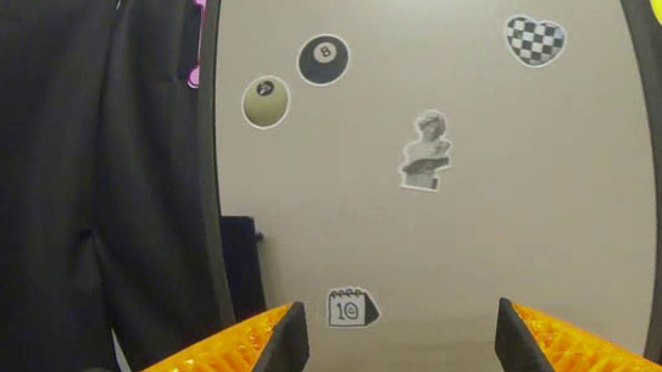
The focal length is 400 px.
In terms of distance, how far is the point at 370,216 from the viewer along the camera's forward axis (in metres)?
0.30

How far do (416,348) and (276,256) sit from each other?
0.490ft

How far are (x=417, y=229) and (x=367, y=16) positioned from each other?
205 millimetres

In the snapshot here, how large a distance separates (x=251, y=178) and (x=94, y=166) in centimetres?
104.1

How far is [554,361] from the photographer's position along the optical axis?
93 millimetres

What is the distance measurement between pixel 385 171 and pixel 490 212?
0.09 metres

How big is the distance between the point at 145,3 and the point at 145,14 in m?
0.06

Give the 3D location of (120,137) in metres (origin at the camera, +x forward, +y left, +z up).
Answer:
(1.098, 0.679, 0.152)

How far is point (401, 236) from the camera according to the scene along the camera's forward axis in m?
0.30

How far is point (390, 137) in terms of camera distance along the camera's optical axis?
29.7 cm

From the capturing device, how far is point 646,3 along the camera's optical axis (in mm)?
736

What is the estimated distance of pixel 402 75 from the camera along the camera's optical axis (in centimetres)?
29.1

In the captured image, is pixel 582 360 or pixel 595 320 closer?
pixel 582 360

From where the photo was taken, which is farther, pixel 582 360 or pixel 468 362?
pixel 468 362

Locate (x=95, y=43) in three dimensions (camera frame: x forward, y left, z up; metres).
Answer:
(1.145, 0.894, 0.544)

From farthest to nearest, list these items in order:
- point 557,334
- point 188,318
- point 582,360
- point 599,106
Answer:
point 188,318 > point 599,106 > point 557,334 > point 582,360

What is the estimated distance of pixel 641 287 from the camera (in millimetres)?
238

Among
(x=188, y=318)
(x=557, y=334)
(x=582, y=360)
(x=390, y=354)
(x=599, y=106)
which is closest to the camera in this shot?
(x=582, y=360)

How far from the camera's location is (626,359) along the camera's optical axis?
0.08 metres

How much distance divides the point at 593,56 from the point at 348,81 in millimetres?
208

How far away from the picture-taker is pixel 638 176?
238mm

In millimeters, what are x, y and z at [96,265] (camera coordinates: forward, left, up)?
(1072, 766, -305)

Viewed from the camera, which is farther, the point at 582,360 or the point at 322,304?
the point at 322,304
